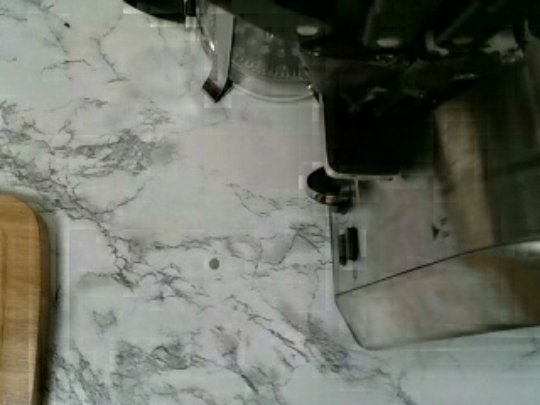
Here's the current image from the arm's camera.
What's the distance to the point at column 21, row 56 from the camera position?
315 millimetres.
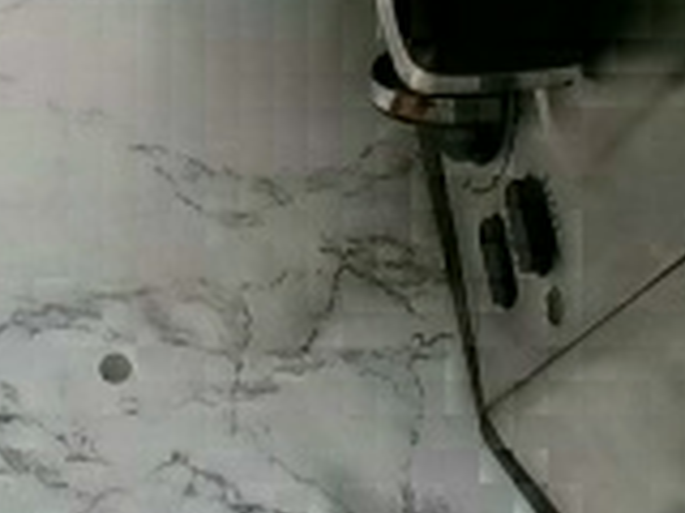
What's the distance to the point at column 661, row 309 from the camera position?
183 millimetres.
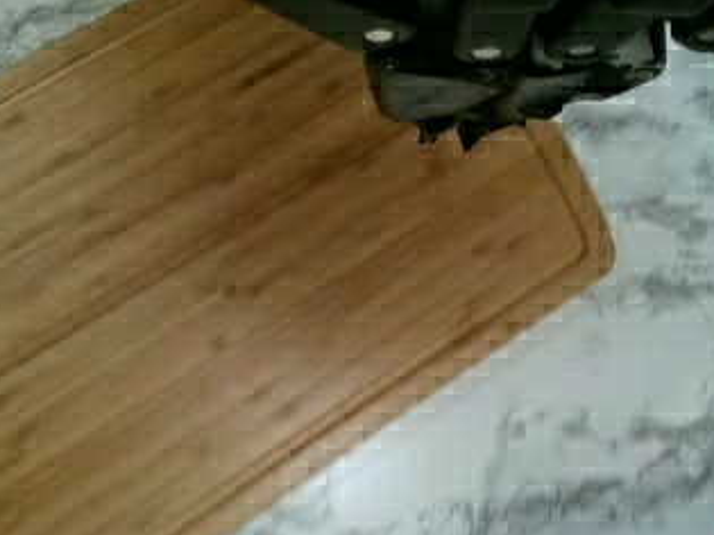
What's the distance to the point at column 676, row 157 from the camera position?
451 millimetres.
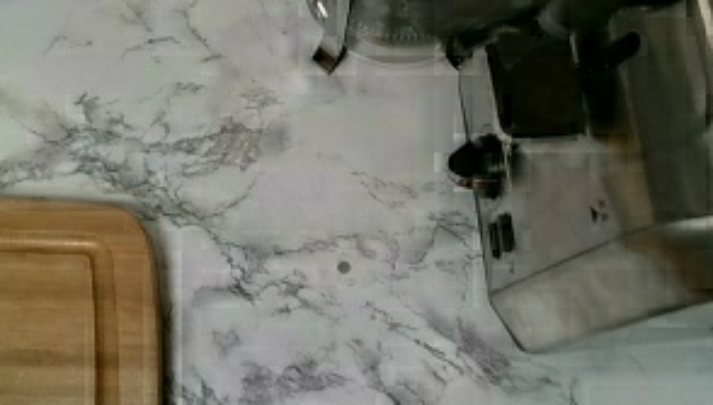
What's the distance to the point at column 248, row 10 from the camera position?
392 millimetres.
